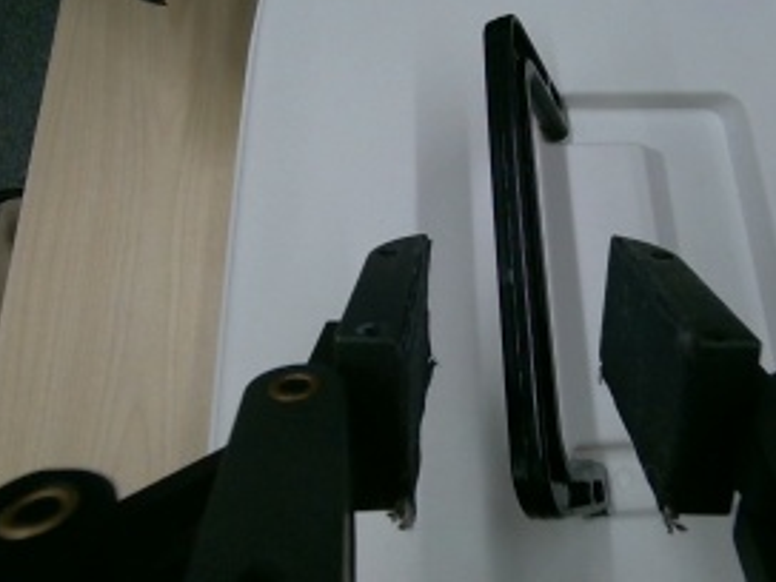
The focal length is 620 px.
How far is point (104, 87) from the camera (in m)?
0.338
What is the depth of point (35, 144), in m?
0.326
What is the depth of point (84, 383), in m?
0.284
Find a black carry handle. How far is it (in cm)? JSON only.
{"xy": [560, 483], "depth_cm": 10.9}
